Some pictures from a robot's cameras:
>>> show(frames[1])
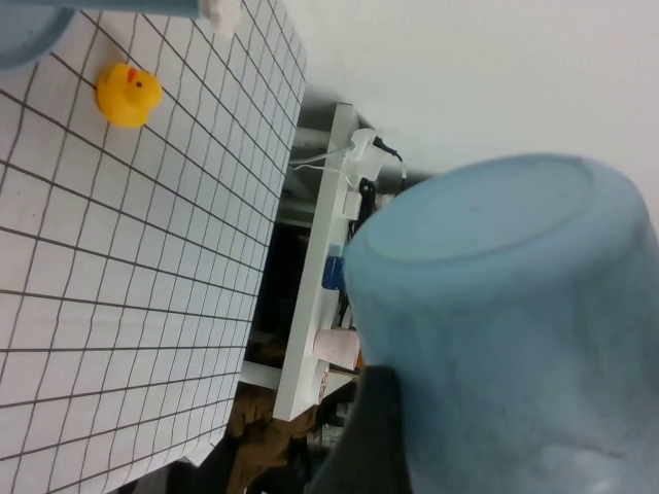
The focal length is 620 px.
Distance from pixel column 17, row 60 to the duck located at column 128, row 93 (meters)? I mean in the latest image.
0.090
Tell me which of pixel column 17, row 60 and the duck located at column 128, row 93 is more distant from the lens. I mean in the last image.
duck located at column 128, row 93
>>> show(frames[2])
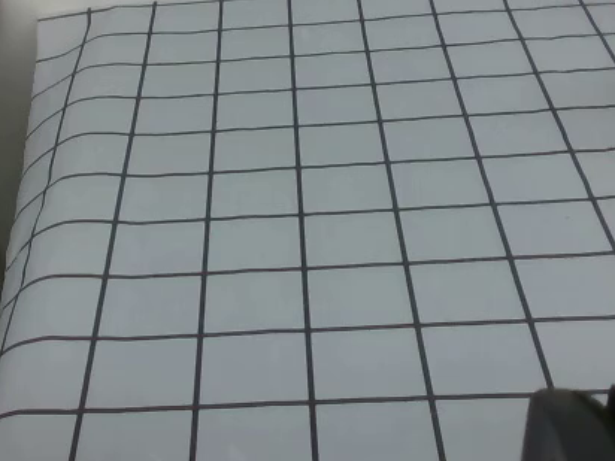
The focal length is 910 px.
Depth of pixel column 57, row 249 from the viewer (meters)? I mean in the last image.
0.515
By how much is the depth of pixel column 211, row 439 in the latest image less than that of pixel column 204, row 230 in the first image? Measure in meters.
0.273
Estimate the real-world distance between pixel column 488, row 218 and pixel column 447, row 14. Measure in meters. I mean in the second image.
0.244
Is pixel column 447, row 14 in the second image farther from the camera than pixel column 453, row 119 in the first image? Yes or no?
No.
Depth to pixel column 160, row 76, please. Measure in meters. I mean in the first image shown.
0.541
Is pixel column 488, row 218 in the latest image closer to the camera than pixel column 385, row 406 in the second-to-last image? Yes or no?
No.
